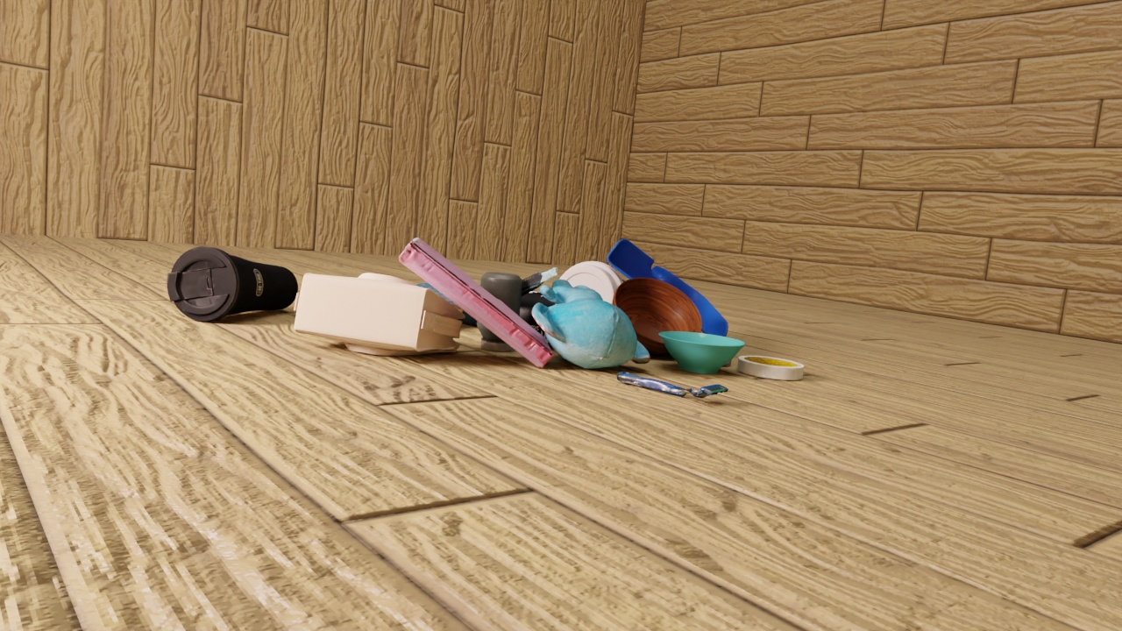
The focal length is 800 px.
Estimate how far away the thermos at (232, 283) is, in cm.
123.1
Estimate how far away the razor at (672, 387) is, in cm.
95.5
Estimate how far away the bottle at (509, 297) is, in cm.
115.0
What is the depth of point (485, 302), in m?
1.03
